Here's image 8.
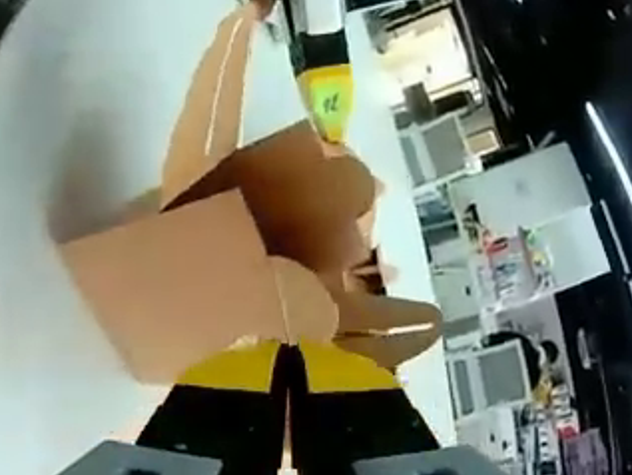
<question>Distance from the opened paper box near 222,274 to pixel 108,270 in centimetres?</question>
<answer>6.7</answer>
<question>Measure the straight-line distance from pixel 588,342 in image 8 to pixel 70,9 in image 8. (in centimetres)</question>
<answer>610.1</answer>
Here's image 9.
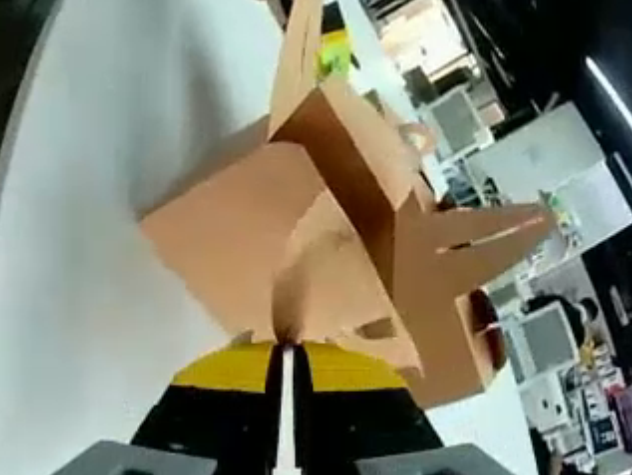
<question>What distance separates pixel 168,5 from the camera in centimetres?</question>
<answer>27.7</answer>
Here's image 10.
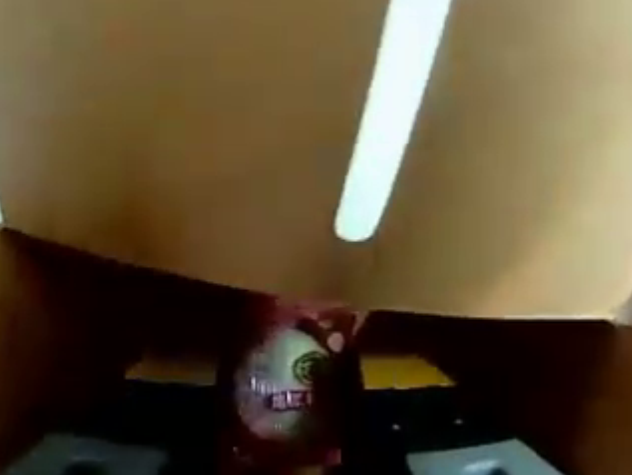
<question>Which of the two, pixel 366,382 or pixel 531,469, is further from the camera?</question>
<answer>pixel 366,382</answer>
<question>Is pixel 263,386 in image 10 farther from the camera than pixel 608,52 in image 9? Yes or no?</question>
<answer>no</answer>
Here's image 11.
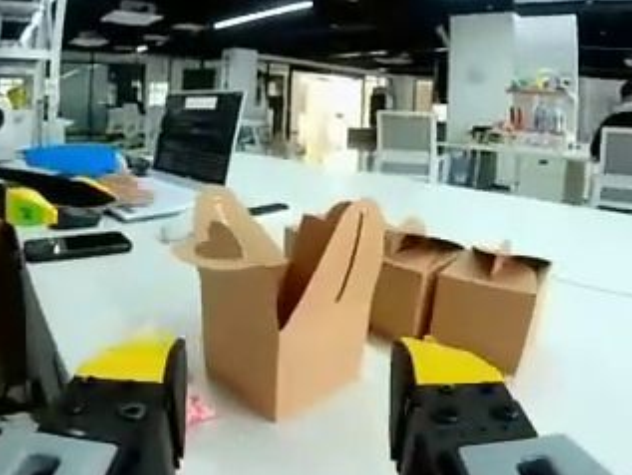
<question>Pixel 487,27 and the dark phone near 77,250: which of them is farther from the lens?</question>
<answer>pixel 487,27</answer>
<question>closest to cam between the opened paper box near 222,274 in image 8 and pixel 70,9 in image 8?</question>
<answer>opened paper box near 222,274 in image 8</answer>
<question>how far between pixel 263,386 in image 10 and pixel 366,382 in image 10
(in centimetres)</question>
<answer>2.4</answer>
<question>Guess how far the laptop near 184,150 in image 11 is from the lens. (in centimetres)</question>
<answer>99.5</answer>
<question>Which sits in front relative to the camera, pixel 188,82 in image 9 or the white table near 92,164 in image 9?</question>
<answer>white table near 92,164 in image 9</answer>
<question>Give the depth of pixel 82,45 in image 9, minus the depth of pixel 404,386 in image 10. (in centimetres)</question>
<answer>9.0</answer>
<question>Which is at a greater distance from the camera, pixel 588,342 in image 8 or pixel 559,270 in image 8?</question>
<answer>pixel 588,342 in image 8</answer>
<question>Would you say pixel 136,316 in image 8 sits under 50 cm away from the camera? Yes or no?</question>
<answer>yes</answer>
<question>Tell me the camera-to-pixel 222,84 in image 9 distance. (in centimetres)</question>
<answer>30.6</answer>
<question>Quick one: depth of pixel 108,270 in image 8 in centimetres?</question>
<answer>19.8</answer>
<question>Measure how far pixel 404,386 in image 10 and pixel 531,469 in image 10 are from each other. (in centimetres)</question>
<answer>4.1</answer>
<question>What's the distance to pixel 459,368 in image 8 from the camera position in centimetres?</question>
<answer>254.5</answer>
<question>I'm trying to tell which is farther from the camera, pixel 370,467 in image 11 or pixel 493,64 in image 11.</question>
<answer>pixel 493,64 in image 11</answer>
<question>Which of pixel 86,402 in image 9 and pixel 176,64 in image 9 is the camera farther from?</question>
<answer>pixel 176,64 in image 9</answer>
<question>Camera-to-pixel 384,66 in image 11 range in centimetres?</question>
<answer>550.6</answer>
